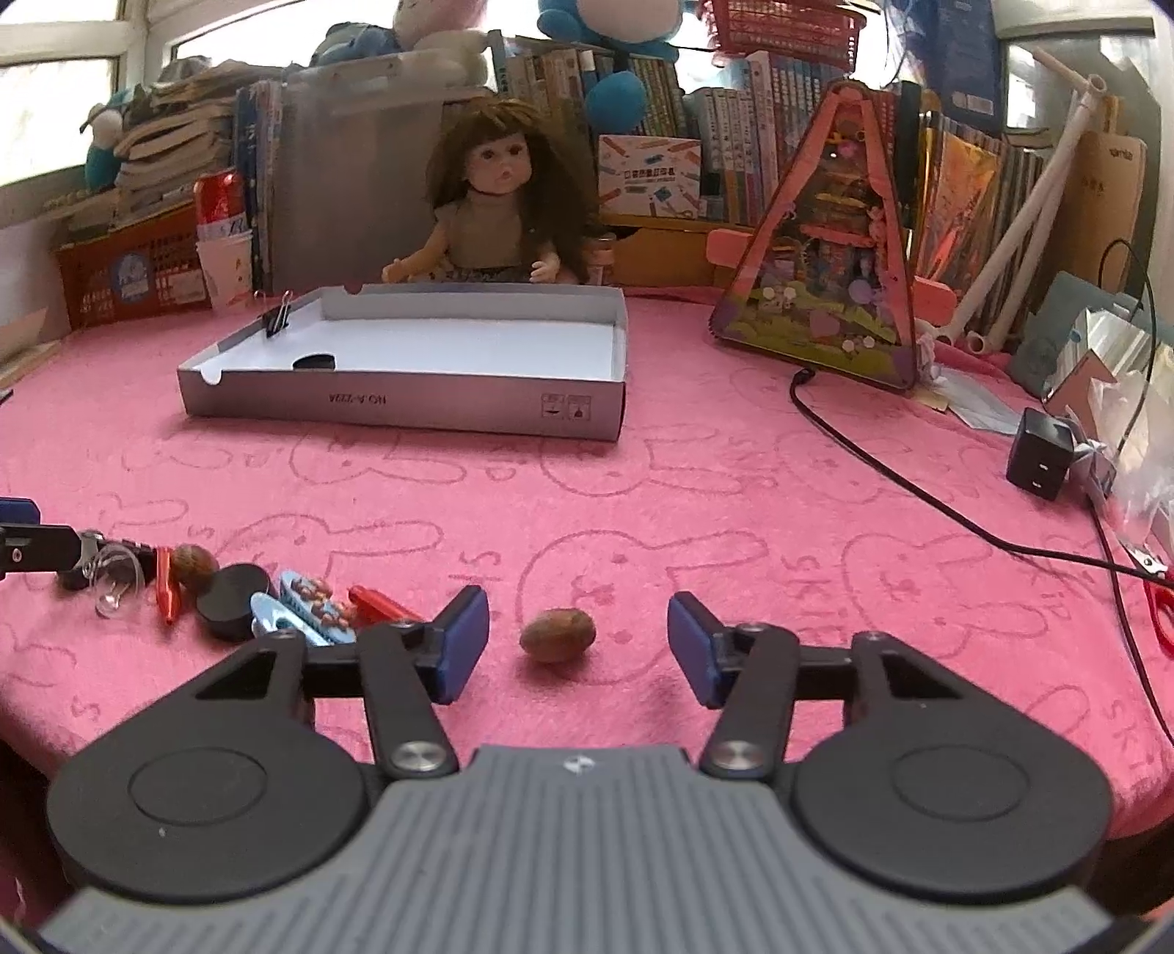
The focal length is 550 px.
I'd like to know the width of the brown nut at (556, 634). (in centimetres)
2.5
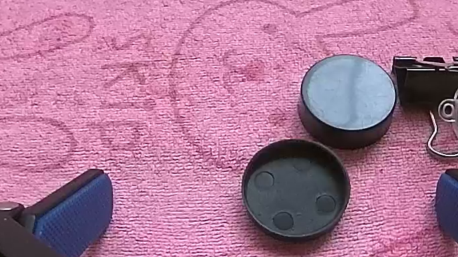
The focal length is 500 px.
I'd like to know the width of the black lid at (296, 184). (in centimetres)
3.4
